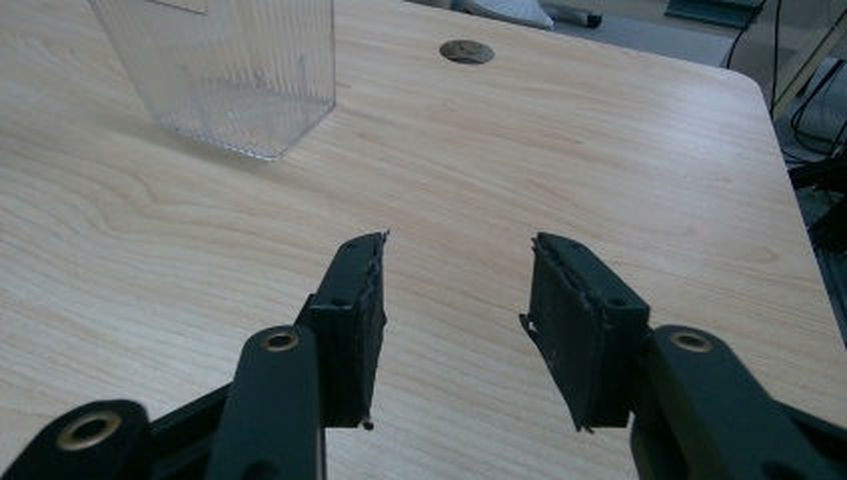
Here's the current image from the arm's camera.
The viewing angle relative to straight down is 42°.
